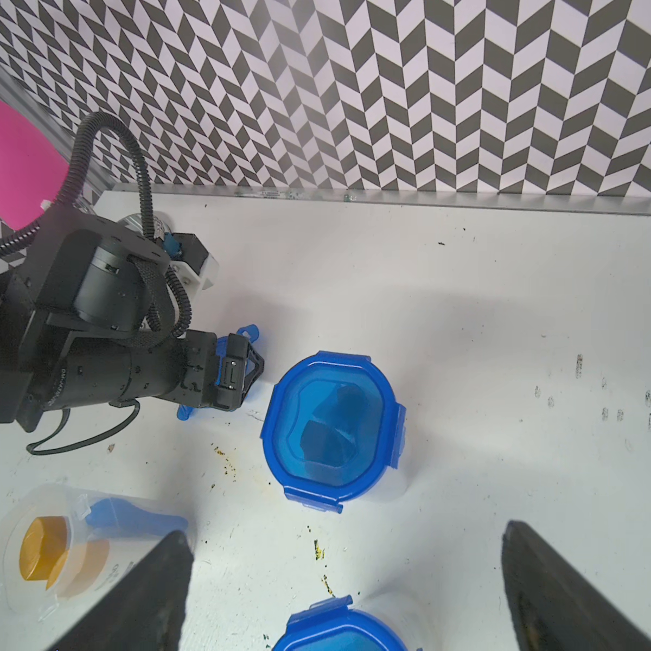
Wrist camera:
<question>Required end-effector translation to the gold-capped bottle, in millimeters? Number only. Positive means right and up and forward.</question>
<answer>(-219, -170, 118)</answer>
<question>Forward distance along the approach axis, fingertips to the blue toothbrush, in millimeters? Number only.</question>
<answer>154</answer>
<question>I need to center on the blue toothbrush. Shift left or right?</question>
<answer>left</answer>
